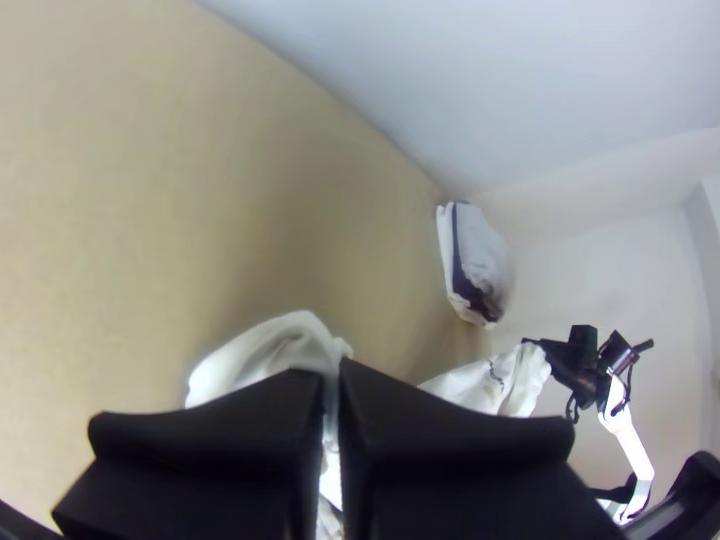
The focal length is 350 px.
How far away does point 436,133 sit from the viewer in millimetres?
851

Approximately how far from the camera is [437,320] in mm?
564

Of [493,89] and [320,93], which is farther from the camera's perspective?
[493,89]

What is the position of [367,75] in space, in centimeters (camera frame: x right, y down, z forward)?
(2.3, -40.1, 63.2)

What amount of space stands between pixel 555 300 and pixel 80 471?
80.15 inches

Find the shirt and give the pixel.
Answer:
(278, 345)

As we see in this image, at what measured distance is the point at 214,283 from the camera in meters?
0.228

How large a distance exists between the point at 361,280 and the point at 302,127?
0.188m

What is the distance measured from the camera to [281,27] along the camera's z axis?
483 mm

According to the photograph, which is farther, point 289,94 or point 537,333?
point 537,333

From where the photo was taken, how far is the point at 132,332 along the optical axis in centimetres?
16.8

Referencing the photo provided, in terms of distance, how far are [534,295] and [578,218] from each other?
0.521 meters

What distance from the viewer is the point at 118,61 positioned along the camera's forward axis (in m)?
0.178

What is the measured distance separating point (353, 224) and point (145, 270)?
0.260m

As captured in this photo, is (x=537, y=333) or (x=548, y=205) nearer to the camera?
(x=548, y=205)

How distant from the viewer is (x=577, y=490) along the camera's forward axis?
0.038 metres

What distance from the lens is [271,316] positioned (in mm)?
266

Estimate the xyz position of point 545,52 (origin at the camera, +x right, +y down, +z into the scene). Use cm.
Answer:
(40.6, -46.0, 54.8)
